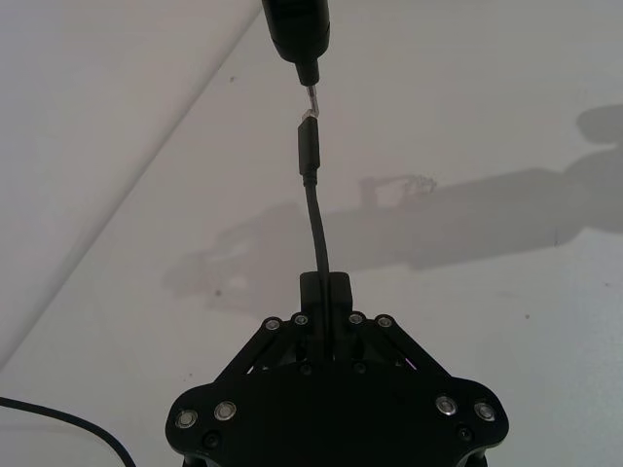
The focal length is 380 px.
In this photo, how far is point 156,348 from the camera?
1.102 feet

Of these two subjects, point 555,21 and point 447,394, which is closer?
point 447,394

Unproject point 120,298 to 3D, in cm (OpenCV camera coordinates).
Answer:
(-18.8, 6.2, 37.6)

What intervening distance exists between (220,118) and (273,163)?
0.387 ft

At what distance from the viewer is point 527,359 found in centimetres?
22.4

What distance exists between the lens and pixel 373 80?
1.241ft

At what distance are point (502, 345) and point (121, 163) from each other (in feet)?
1.519

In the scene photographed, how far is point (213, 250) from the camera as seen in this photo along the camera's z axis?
35.2 centimetres

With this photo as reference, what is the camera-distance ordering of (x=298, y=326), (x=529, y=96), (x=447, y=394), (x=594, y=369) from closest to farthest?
(x=447, y=394), (x=298, y=326), (x=594, y=369), (x=529, y=96)

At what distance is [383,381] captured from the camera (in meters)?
0.114

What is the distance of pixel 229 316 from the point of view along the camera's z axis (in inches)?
12.50

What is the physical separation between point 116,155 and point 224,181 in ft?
0.601

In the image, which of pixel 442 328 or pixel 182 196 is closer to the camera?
pixel 442 328

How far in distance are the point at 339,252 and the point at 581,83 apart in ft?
0.749

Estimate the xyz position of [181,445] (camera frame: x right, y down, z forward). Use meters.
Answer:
(-0.034, 0.055, 0.099)

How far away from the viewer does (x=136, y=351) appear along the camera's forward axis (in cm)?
34.2

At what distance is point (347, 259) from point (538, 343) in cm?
13.7

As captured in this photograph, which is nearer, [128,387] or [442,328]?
[442,328]

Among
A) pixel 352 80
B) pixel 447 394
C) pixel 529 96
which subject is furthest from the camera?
pixel 352 80

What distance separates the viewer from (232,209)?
1.198 ft

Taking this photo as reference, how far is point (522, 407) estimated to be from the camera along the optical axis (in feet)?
0.704

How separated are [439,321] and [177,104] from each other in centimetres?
47.6

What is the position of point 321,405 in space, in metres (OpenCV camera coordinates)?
(0.003, 0.048, 0.108)
